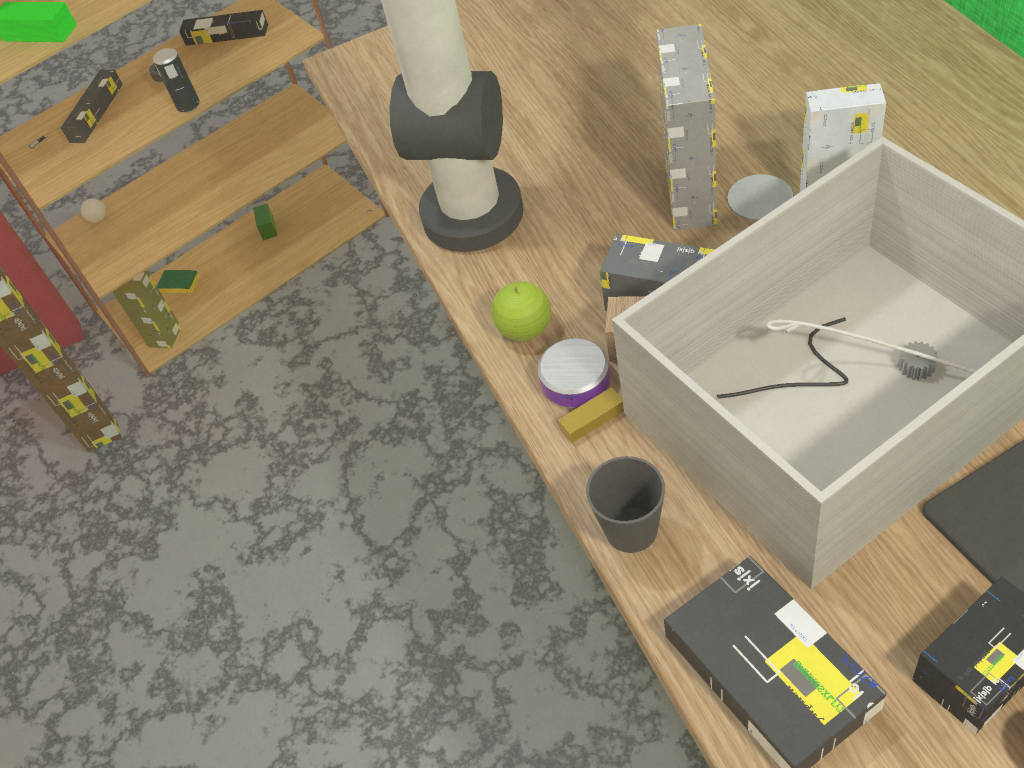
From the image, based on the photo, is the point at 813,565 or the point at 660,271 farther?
the point at 660,271

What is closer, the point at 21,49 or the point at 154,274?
the point at 21,49

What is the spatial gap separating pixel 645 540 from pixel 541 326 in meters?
0.322

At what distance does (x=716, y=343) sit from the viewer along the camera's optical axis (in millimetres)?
1313

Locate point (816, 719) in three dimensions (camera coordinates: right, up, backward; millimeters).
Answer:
(278, -306, -1008)

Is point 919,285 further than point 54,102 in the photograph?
No

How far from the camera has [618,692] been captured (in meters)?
2.043

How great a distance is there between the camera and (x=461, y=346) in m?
2.616

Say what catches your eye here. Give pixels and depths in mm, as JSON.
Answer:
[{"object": "box", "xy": [839, 127], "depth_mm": 1340}]

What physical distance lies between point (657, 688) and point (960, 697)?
42.72 inches

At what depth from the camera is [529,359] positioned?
54.05 inches

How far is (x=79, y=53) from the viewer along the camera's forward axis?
3.658 m

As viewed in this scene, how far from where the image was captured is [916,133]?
59.33 inches

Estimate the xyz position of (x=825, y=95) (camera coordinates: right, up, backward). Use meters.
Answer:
(0.378, 0.348, -1.334)

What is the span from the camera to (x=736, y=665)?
1051 mm

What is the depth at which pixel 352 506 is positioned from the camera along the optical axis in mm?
2388

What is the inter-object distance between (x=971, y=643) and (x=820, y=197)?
0.516m

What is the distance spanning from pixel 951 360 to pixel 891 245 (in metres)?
0.171
